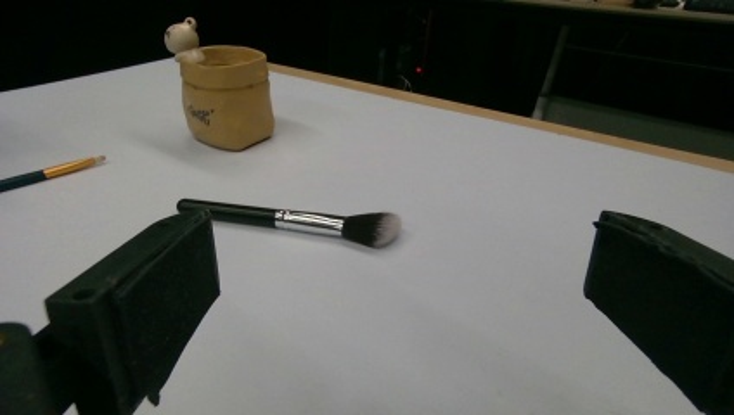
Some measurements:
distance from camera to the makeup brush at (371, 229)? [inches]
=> 9.0 in
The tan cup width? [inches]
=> 2.9 in
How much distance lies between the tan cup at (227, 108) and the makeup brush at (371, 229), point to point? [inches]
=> 7.2 in
